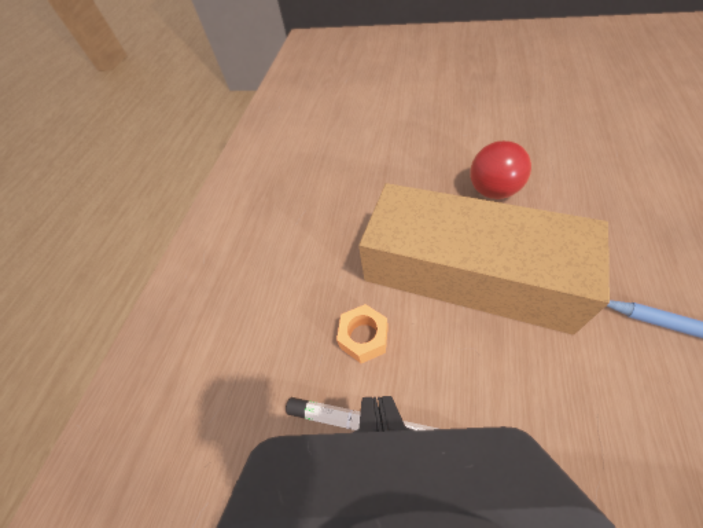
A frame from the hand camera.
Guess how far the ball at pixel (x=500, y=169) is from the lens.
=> The range from the camera to the ball at pixel (x=500, y=169) is 10.5 in.
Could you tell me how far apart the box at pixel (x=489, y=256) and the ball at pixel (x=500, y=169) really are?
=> A straight line from the box at pixel (x=489, y=256) to the ball at pixel (x=500, y=169) would be 3.6 in long.
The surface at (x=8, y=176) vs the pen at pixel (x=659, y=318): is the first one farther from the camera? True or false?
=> True.
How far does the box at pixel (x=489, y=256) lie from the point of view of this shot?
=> The camera is separated from the box at pixel (x=489, y=256) by 8.5 in.
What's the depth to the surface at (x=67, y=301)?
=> In this image, the depth of the surface at (x=67, y=301) is roughly 44.8 in.
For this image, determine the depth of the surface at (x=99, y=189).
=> Measured from the camera, the surface at (x=99, y=189) is 56.7 in away.
